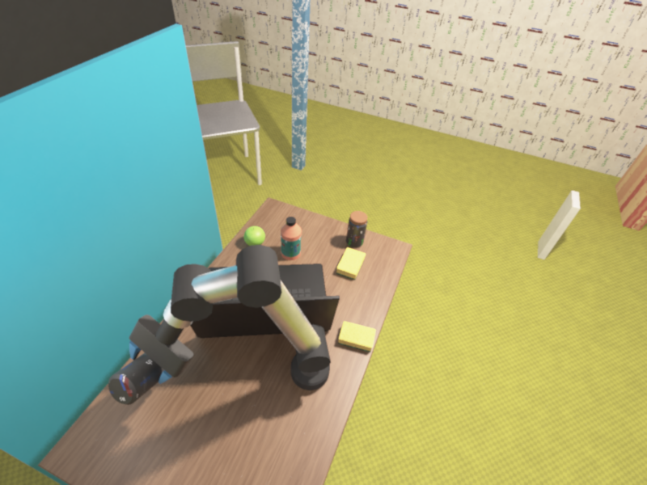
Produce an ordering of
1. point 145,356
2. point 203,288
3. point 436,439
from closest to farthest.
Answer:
1. point 203,288
2. point 145,356
3. point 436,439

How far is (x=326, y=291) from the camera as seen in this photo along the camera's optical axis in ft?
3.83

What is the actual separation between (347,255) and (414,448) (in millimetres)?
979

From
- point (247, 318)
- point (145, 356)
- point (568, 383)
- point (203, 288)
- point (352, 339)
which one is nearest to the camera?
point (203, 288)

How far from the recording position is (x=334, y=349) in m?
1.03

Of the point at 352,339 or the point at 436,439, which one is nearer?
the point at 352,339

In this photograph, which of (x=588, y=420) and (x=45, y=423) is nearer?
(x=45, y=423)

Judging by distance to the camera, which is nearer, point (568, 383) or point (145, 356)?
point (145, 356)

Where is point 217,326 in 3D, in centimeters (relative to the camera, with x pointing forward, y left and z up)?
(96.6, 26.5, -20.9)

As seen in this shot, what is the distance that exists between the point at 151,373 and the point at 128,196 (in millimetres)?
596

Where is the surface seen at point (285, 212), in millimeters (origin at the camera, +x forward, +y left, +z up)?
(1407, 139, 110)

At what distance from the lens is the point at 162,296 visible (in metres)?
1.50

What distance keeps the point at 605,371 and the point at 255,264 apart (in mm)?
2103

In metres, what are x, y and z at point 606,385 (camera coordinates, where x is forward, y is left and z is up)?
(1.899, -1.388, -0.703)

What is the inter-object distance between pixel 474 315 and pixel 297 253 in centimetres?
134.4

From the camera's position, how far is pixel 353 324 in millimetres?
1062

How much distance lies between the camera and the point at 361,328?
1.05 m

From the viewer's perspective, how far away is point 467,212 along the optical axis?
2765 millimetres

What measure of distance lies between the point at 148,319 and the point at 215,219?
92.7 centimetres

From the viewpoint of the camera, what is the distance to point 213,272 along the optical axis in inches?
27.61

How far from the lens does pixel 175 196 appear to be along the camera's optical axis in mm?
1375

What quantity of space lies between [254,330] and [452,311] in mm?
1458

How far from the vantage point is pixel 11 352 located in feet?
3.19
